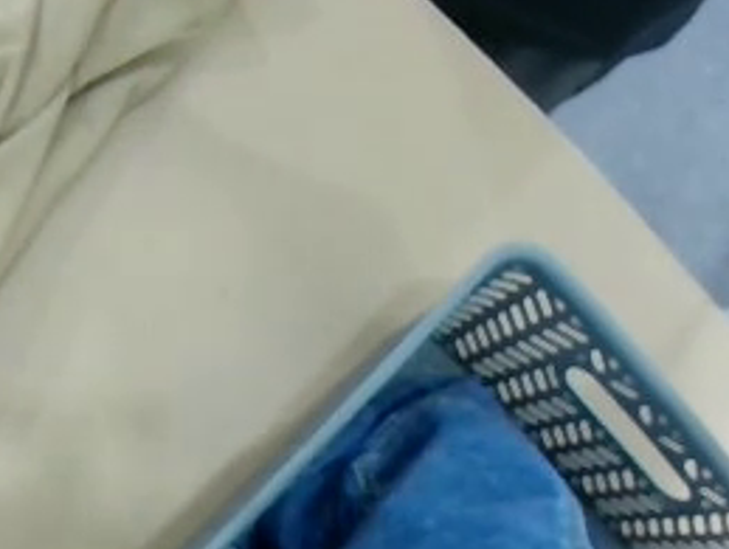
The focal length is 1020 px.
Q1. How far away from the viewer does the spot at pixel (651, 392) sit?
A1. 0.421 metres.

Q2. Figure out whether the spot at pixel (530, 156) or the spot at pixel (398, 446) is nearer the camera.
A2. The spot at pixel (398, 446).

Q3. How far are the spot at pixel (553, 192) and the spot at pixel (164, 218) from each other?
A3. 0.217 metres.

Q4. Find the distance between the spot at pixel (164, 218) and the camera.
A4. 0.496 metres.

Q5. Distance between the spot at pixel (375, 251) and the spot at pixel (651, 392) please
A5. 0.168 metres.

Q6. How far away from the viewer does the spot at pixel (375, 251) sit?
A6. 0.527 metres.

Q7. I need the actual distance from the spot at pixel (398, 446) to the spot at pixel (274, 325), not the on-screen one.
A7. 0.098 metres.

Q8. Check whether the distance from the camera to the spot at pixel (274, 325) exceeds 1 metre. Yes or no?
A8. No.

